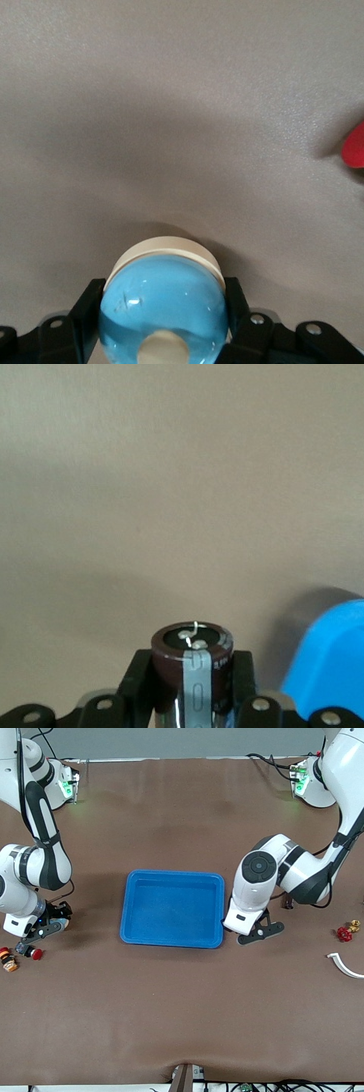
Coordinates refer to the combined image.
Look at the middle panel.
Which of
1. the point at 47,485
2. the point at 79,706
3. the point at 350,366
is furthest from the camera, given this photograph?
the point at 47,485

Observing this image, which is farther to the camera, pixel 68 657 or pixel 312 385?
pixel 68 657

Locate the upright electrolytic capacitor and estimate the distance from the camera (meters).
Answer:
[191,696], 0.139 meters

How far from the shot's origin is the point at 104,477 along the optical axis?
0.26 meters

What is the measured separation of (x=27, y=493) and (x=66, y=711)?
0.477 ft

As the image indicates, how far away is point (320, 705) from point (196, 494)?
15.6 cm

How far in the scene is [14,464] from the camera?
26.2cm

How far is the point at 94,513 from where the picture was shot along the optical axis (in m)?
0.26

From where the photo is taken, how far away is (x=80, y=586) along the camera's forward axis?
0.26 meters

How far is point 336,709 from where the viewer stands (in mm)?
109

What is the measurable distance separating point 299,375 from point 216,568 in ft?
0.42

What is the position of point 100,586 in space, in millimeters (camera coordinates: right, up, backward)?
(-51, -26, -263)

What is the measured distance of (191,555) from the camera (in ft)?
0.83

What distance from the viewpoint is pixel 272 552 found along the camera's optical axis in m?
0.25

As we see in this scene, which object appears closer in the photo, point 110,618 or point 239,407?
point 239,407

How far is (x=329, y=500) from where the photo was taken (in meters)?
0.24

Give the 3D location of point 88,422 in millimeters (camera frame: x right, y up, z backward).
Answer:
(-58, 77, -253)

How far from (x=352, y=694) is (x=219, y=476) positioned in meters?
0.16
